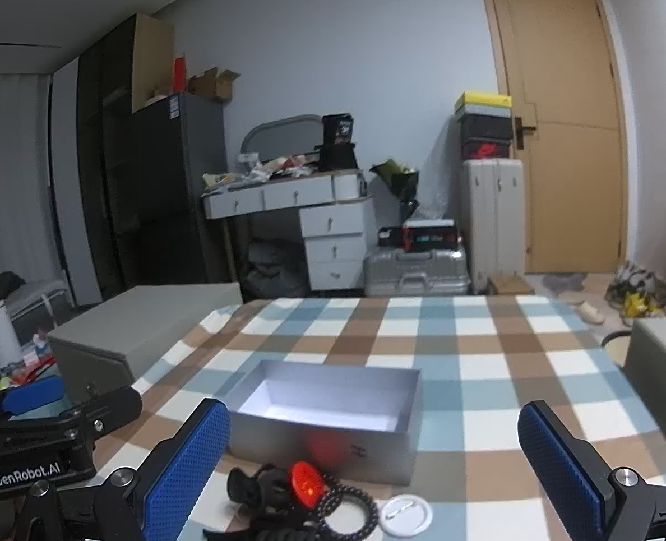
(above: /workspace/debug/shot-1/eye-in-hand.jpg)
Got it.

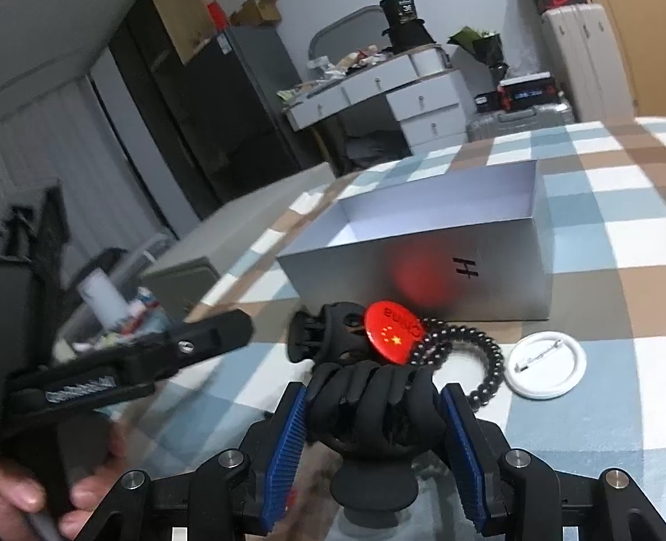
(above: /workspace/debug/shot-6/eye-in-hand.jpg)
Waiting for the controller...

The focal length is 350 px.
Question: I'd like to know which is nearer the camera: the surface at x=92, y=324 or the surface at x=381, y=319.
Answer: The surface at x=381, y=319.

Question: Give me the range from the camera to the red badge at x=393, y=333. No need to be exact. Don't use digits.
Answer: Eighteen centimetres.

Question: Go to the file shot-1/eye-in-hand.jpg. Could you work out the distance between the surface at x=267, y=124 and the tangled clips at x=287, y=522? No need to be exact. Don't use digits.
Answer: Two hundred thirty-three centimetres.

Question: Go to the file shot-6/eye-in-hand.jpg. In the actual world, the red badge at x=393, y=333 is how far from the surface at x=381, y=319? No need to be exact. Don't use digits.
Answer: One centimetre.

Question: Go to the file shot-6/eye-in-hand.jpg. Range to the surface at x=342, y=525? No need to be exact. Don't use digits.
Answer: Twelve centimetres.

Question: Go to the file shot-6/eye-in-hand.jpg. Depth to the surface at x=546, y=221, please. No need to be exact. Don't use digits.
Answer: Eighteen centimetres.

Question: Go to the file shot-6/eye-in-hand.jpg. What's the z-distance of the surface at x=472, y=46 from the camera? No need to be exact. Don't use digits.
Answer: One hundred forty-two centimetres.

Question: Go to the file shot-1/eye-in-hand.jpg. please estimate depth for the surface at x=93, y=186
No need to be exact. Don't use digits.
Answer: Two hundred twenty-seven centimetres.

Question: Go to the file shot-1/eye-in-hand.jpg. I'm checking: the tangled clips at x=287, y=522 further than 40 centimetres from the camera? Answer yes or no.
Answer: No.

